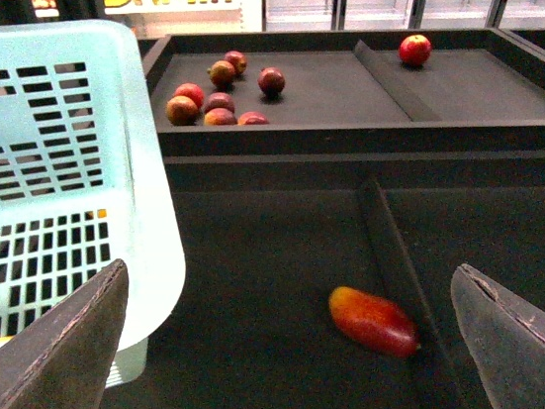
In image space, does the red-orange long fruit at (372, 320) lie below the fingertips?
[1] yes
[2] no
1
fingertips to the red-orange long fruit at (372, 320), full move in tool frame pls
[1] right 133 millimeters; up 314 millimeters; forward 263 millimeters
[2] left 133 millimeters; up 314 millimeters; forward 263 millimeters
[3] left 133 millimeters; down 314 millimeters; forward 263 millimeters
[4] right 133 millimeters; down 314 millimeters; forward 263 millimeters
4
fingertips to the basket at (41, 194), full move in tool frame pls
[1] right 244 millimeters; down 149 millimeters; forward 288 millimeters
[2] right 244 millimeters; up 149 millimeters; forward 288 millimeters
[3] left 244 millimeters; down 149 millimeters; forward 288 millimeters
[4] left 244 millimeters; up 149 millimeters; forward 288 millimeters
3
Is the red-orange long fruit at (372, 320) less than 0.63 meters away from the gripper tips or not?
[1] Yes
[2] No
1
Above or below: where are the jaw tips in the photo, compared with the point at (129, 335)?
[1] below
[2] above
2
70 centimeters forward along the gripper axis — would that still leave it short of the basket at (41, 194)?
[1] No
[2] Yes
1
